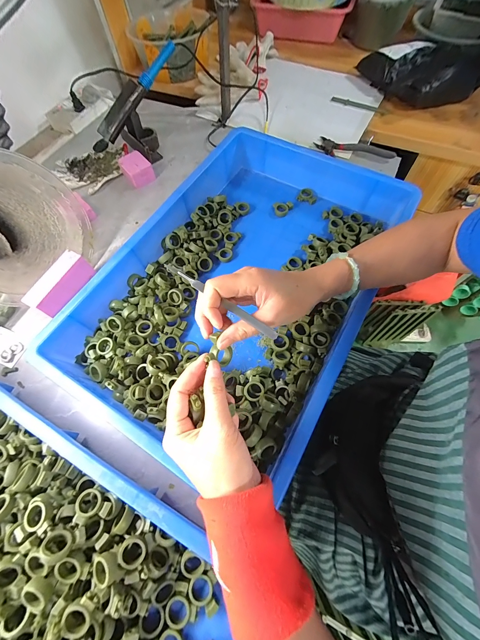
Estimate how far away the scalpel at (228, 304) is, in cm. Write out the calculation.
Edge pixels: (168, 266), (276, 338)
Physical size ≈ 13.4 cm
Size in the image = √((276 − 168)² + (338 − 266)²) = 130 px
Focal length ≈ 260 px
Distance from the camera = focal length × physical size ÷ size in the image = 260 × 13.4 ÷ 130 = 26.8 cm
